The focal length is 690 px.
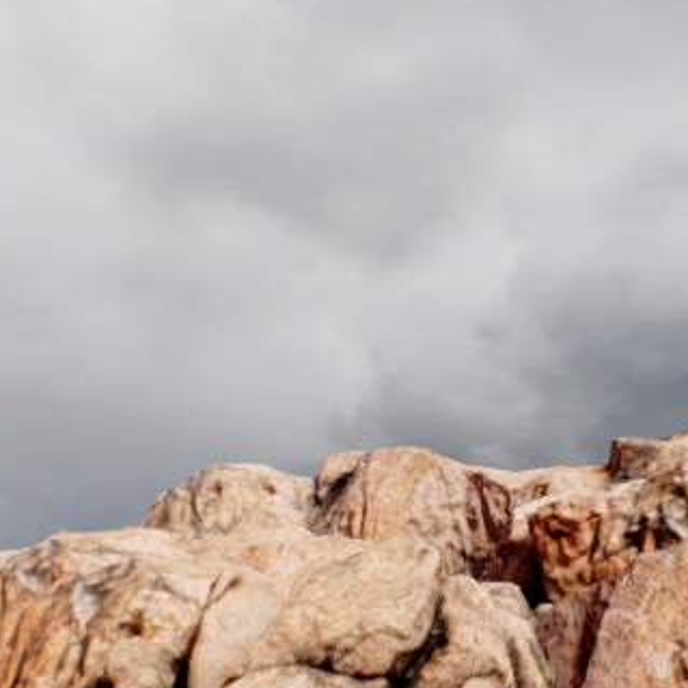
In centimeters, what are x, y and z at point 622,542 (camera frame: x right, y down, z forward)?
(2603, 1873, 5919)

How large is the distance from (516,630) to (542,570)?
62385mm

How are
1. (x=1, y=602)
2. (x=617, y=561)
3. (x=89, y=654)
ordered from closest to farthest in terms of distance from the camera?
(x=89, y=654), (x=617, y=561), (x=1, y=602)

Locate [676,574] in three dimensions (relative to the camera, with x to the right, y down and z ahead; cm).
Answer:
(505, 353, 940)

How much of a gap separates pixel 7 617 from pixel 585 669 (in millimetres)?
63780

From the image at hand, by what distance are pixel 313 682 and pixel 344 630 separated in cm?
75

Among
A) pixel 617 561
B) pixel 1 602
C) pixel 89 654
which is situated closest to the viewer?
pixel 89 654

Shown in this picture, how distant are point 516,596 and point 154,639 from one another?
44.9m

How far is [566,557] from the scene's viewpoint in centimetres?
6502

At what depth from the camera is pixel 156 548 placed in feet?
234

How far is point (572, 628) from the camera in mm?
10046

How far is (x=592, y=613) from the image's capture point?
9.86m

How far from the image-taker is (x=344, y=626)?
350 inches

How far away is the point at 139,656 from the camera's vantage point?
13365 millimetres

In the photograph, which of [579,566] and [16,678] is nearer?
[16,678]

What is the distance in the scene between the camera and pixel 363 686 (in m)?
8.28

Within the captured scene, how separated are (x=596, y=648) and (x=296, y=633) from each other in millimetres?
4454

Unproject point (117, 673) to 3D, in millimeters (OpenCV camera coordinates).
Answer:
(-4163, 6244, 12837)

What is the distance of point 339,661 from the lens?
8.62 meters

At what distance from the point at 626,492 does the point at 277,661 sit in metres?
63.4

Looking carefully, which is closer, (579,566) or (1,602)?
(579,566)

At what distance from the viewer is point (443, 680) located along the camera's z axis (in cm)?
804

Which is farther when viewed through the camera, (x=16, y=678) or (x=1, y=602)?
(x=1, y=602)
